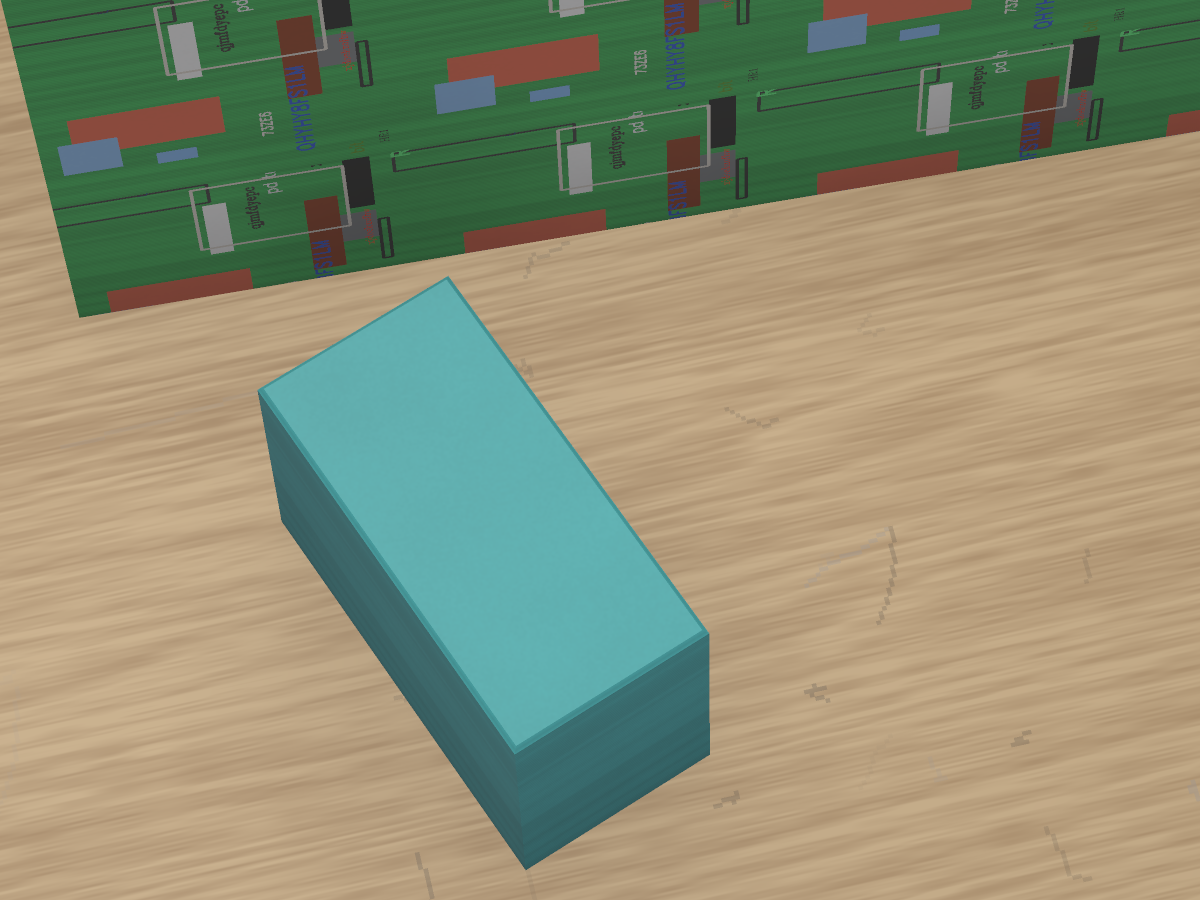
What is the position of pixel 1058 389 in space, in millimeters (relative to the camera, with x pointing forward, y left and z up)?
(910, -78, 10)

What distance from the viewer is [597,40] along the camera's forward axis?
86.2cm

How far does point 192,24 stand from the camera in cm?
83.5

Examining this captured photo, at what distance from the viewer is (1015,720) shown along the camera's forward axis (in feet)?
2.90

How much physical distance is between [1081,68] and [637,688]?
14.1 centimetres

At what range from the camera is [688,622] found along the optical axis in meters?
0.84

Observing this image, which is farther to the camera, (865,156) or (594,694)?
(865,156)

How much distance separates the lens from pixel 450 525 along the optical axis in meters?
0.84

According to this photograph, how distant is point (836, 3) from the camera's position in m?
0.86

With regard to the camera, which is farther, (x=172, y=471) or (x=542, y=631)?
(x=172, y=471)

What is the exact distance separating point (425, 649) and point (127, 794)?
0.218 ft

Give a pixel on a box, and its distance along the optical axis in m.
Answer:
[488,571], 0.840 m

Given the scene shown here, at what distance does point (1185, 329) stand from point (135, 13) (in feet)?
0.65

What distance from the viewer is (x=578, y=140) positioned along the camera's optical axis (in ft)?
2.93

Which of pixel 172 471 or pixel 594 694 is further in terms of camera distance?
pixel 172 471

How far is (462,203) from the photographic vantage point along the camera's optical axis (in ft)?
2.97

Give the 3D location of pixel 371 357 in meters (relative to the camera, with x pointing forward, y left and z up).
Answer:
(0.856, 0.036, 0.015)

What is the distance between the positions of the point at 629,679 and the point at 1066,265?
133 mm
